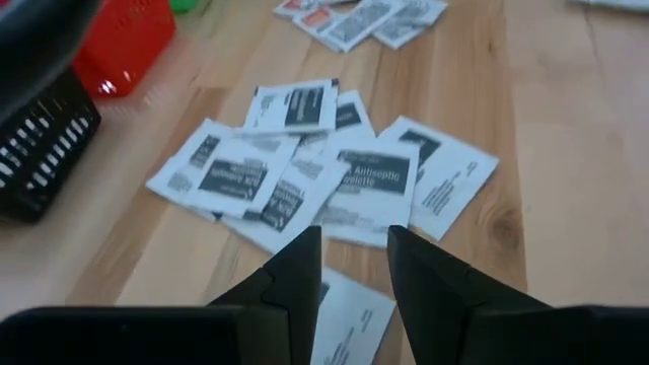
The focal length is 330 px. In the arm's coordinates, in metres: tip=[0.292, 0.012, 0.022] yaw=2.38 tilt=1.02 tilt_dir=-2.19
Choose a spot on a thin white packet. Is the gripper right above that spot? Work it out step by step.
Thin white packet: at (368, 206)
Going straight down, the gripper lands at: (367, 274)
Error right in the image ≈ 0.003 m
Error up in the image ≈ 0.029 m
Image right, in the arm's axes = (cos(yaw), sin(yaw)) = (cos(2.38), sin(2.38)) = (-0.724, 0.690)
Image up, in the arm's axes = (-sin(yaw), cos(yaw)) = (-0.690, -0.724)
Move = error right × image right + error up × image up = 0.003 × (-0.724, 0.690) + 0.029 × (-0.690, -0.724) = (-0.022, -0.019) m
Target = tip + move = (0.292, 0.012) + (-0.022, -0.019) = (0.270, -0.007) m
Length of the move = √((-0.022)² + (-0.019)²) = 0.029 m
Lined up (within 0.02 m)? 0.029 ≥ 0.02, so no
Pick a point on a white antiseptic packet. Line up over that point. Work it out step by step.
White antiseptic packet: at (291, 107)
Going straight down, the gripper lands at: (367, 274)
Error right in the image ≈ -0.036 m
Error up in the image ≈ 0.098 m
Image right, in the arm's axes = (cos(yaw), sin(yaw)) = (cos(2.38), sin(2.38)) = (-0.724, 0.690)
Image up, in the arm's axes = (-sin(yaw), cos(yaw)) = (-0.690, -0.724)
Move = error right × image right + error up × image up = -0.036 × (-0.724, 0.690) + 0.098 × (-0.690, -0.724) = (-0.042, -0.096) m
Target = tip + move = (0.292, 0.012) + (-0.042, -0.096) = (0.250, -0.084) m
Length of the move = √((-0.042)² + (-0.096)²) = 0.105 m
Lined up before moving (within 0.02 m)? 0.105 ≥ 0.02, so no
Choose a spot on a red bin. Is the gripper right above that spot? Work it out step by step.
Red bin: at (134, 26)
Going straight down, the gripper lands at: (367, 274)
Error right in the image ≈ -0.158 m
Error up in the image ≈ 0.195 m
Image right, in the arm's axes = (cos(yaw), sin(yaw)) = (cos(2.38), sin(2.38)) = (-0.724, 0.690)
Image up, in the arm's axes = (-sin(yaw), cos(yaw)) = (-0.690, -0.724)
Move = error right × image right + error up × image up = -0.158 × (-0.724, 0.690) + 0.195 × (-0.690, -0.724) = (-0.020, -0.250) m
Target = tip + move = (0.292, 0.012) + (-0.020, -0.250) = (0.272, -0.238) m
Length of the move = √((-0.020)² + (-0.250)²) = 0.251 m
Lined up (within 0.02 m)? 0.251 ≥ 0.02, so no
